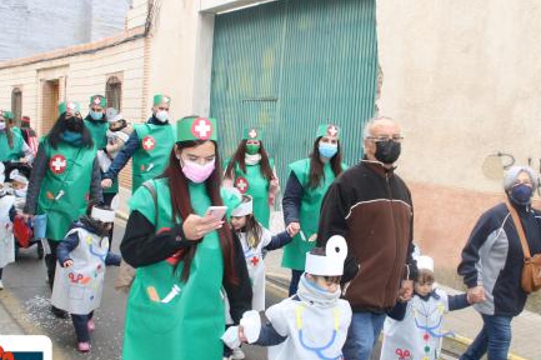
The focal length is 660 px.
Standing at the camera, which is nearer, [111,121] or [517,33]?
[517,33]

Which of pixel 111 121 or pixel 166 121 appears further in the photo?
pixel 111 121

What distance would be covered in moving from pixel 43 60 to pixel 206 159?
2317cm

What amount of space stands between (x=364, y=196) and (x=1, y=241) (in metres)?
4.69

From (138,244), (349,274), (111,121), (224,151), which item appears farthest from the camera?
(224,151)

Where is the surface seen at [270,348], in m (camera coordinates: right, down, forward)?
(0.00, 0.93, 3.61)

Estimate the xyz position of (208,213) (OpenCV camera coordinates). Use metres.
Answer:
(-0.28, 0.15, 2.95)

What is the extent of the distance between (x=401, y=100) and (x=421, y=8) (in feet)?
4.20

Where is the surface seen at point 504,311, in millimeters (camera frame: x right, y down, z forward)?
(1615, 910, 4442)

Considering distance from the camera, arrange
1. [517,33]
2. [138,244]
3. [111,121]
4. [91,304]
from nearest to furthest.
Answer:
[138,244] → [91,304] → [517,33] → [111,121]

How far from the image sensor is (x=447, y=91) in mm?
8669

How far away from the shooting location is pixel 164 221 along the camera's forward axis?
3.21 meters

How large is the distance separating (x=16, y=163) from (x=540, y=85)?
6820 mm

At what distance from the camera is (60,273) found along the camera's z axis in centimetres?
558

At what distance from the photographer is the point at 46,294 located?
7.11m

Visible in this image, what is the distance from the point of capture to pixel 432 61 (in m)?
8.90

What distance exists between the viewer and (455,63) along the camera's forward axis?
8570 mm

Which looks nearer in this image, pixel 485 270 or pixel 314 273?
pixel 314 273

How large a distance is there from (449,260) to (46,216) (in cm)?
496

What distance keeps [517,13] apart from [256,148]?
11.7ft

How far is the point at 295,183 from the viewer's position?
19.7ft

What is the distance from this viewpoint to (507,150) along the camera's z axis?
7884 mm

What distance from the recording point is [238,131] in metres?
14.1
